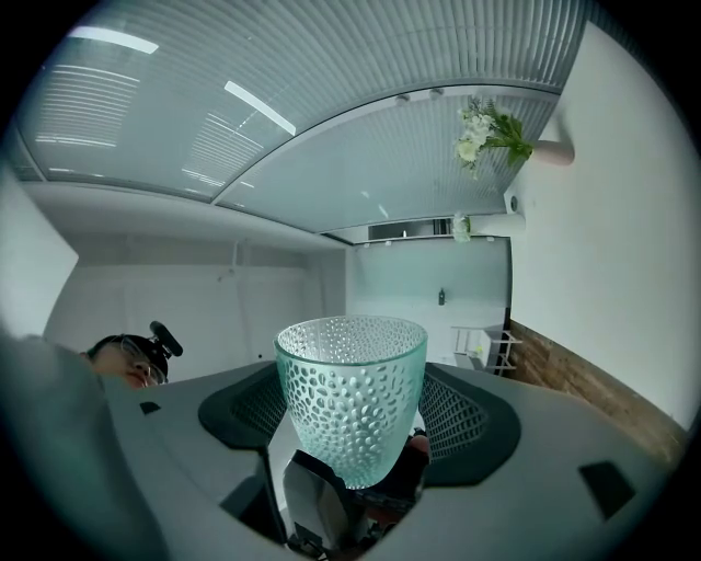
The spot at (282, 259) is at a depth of 105 inches.
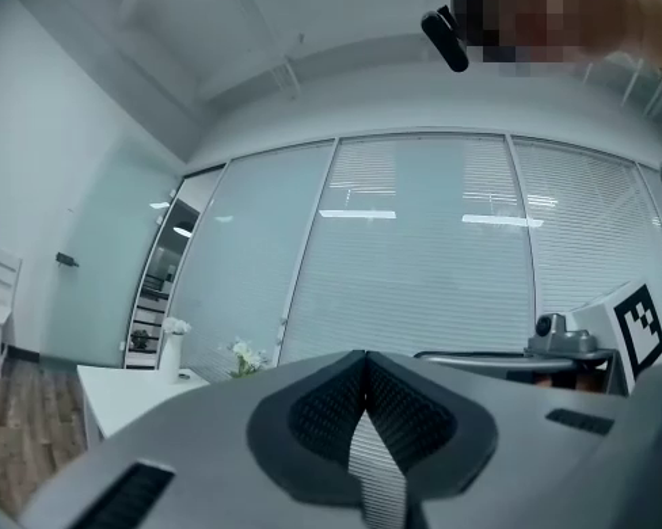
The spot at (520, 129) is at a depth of 31 inches.
